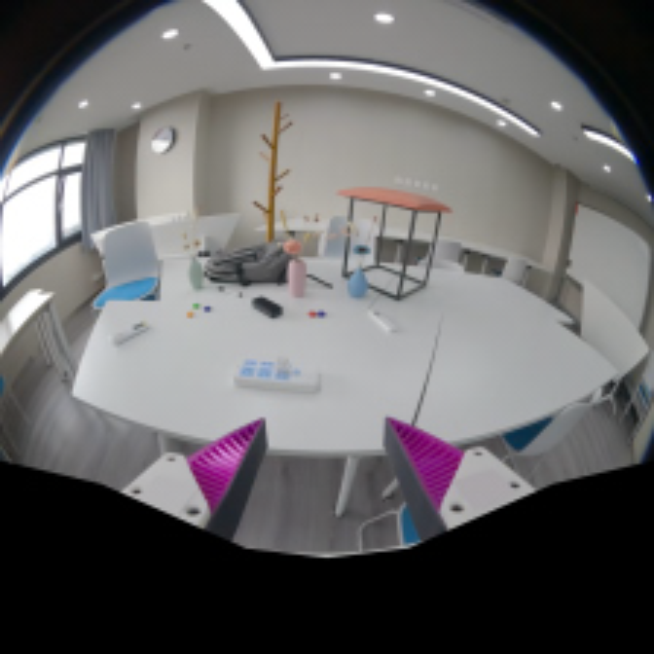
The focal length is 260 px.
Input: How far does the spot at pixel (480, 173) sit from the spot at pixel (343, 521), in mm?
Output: Around 4521 mm.
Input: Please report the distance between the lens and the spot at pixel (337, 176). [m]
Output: Somewhere near 3.057 m.
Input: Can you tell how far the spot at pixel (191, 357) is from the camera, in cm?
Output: Somewhere near 69.6 cm.
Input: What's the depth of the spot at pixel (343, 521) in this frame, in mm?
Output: I'd estimate 1238 mm.
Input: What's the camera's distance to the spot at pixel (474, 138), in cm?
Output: Estimated at 256.2 cm.
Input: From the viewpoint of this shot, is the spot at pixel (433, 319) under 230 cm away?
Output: yes
